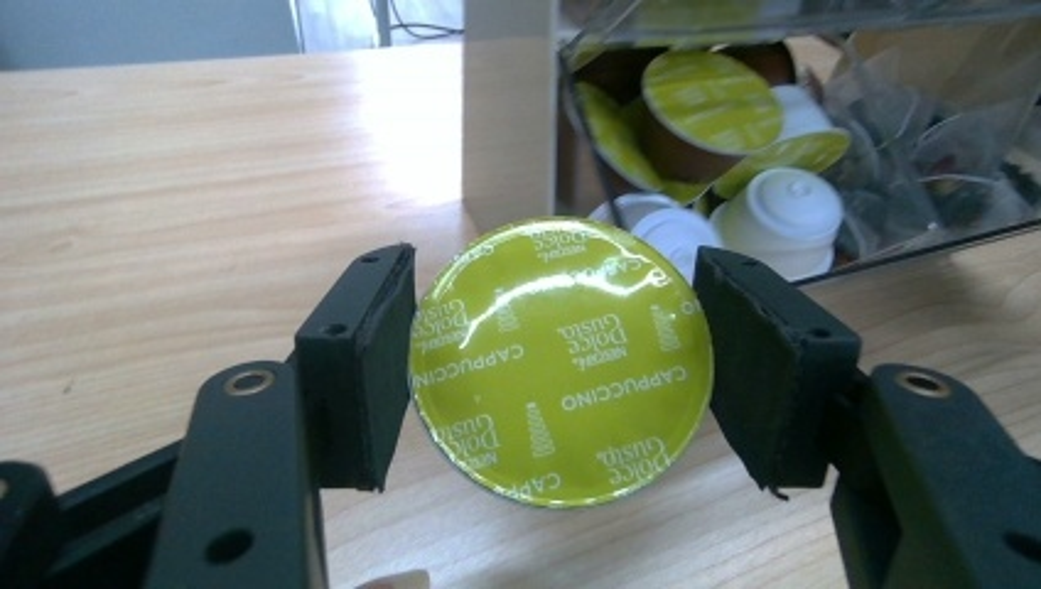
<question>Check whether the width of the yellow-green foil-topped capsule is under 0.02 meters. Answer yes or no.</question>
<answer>no</answer>
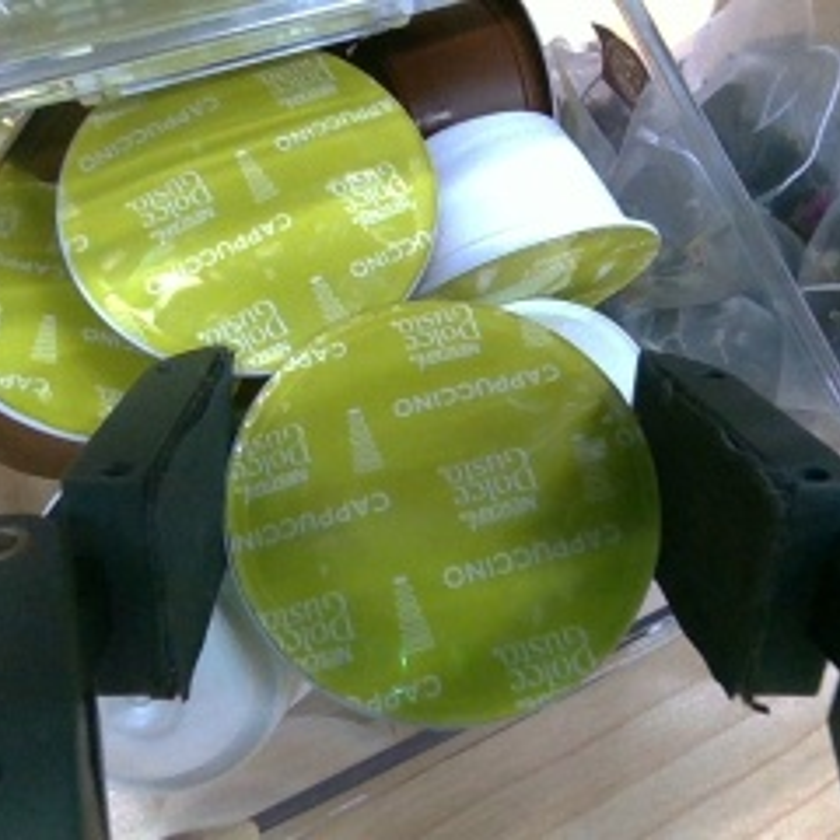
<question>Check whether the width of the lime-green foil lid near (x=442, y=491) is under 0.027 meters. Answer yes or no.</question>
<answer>no</answer>
